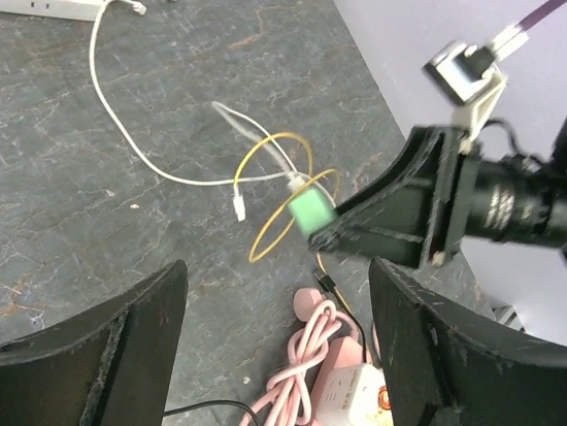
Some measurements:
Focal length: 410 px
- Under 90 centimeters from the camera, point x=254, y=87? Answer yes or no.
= yes
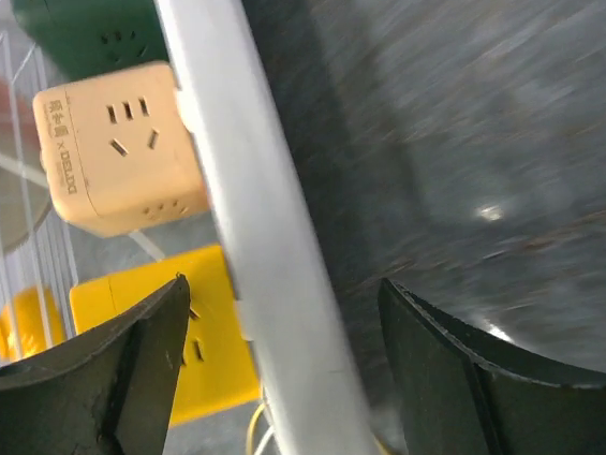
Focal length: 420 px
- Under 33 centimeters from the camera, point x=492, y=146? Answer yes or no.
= yes
